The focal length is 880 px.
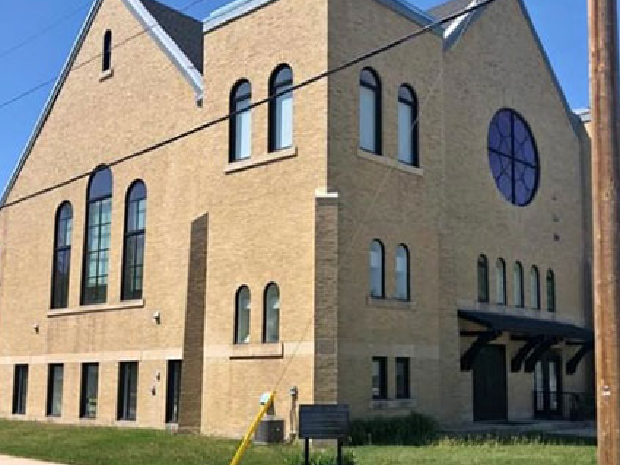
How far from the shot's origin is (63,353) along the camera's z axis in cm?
3010

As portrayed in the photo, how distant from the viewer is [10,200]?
34833 millimetres

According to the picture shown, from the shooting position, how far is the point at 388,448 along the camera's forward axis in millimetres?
18976

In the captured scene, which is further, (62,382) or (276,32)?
(62,382)

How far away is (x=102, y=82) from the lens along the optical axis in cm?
3062

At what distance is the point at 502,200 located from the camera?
29.3 m

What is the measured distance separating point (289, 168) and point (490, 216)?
935 centimetres

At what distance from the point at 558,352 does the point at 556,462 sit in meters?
15.6

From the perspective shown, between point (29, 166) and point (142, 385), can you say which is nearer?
point (142, 385)

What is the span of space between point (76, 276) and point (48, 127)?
640 cm

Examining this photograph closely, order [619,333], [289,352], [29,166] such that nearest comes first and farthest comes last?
[619,333], [289,352], [29,166]

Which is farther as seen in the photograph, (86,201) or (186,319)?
(86,201)

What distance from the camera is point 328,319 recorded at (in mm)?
20273

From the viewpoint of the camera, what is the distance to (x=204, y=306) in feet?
76.9

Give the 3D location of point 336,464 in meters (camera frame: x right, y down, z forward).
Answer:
(0.46, 4.07, 15.47)

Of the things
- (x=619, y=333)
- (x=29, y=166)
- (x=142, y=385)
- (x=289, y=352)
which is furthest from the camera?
(x=29, y=166)

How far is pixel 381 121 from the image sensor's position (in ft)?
75.1

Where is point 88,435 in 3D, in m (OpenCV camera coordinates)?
(-5.81, 5.31, 23.11)

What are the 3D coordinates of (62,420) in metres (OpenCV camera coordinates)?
(-8.32, 6.31, 29.57)

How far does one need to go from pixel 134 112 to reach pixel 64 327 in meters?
7.83

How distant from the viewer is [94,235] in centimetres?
3028

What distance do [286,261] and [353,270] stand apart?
164 cm

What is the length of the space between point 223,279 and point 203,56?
7.76m
